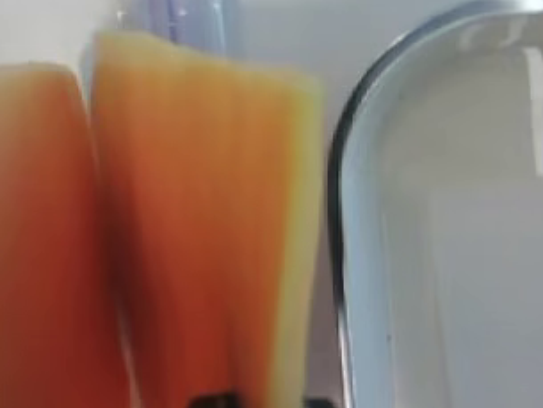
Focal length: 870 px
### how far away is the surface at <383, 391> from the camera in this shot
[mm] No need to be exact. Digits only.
184

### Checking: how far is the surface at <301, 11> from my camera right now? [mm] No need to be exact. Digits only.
165

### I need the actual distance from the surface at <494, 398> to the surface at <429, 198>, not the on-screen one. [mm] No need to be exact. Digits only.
46

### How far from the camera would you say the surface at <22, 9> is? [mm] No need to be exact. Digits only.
167

